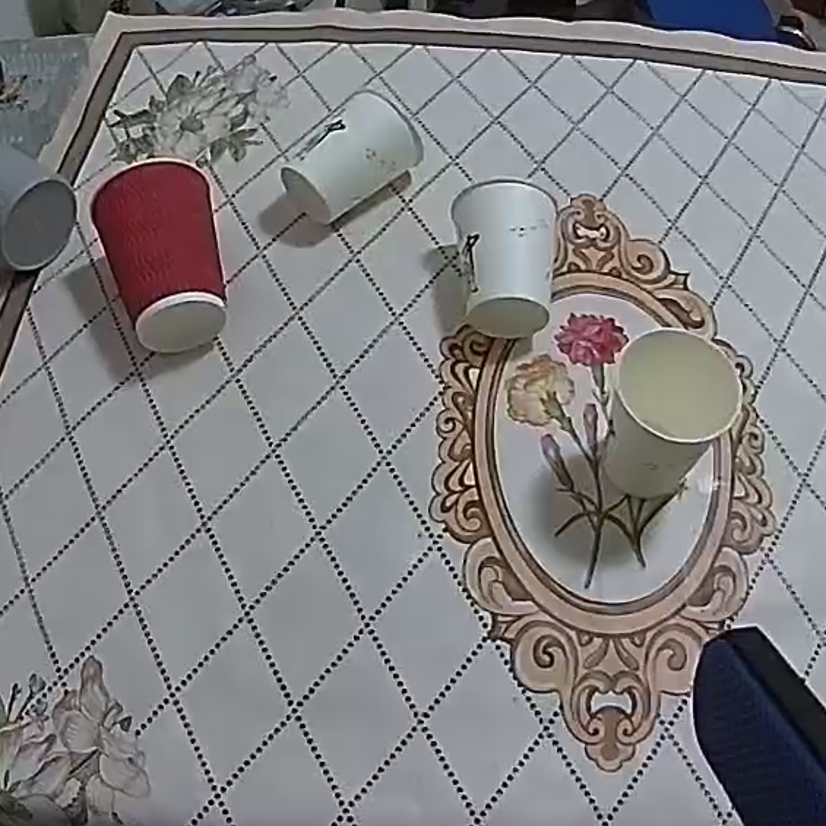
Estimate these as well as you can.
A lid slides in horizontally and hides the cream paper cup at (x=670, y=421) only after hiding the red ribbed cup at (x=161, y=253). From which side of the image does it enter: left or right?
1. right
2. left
2.
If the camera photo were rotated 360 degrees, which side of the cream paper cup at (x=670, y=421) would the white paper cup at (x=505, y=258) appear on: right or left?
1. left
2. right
1.
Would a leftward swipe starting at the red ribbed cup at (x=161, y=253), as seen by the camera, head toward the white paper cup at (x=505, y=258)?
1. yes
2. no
2.
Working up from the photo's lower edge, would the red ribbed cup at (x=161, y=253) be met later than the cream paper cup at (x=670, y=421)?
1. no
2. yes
2.
